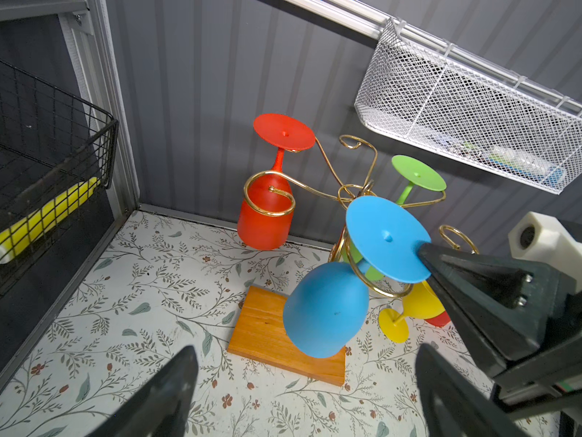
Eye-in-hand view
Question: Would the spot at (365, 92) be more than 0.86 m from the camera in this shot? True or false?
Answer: False

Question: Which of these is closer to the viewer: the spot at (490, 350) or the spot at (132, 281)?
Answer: spot at (490, 350)

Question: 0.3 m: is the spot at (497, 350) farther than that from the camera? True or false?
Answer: False

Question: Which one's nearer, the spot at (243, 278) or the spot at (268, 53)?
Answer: spot at (268, 53)

